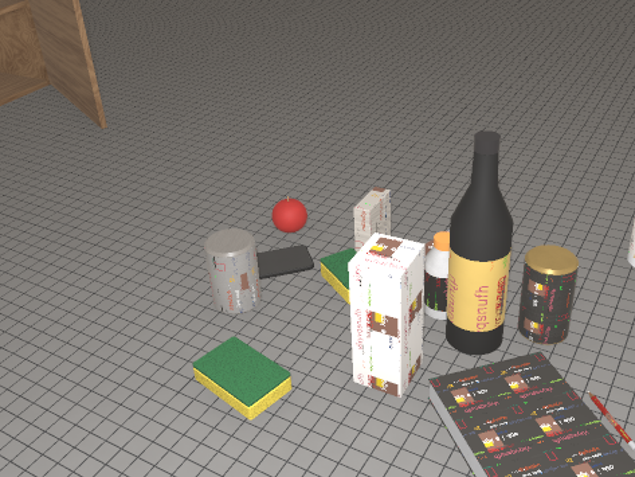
What's the range from the camera to point <627, 183>? Measure in inches. A rough figure will do.
Answer: Estimated at 52 inches.
Of the two, the sponge near <242, 376> and the box near <372, 217>, which is closest to the camera?
Answer: It's the sponge.
Measure how far the sponge near <242, 376> and the box near <372, 217> are from each other. Measure in inches. A rough figure will do.
Answer: I get 14 inches.
I want to know how far the book near <540, 450> is from the camera. Measure in inches. A rough figure will do.
Answer: 31 inches from the camera.
What distance separates point <604, 415> from the camera? Measure in inches. A rough figure will do.
Answer: I'd estimate 34 inches.
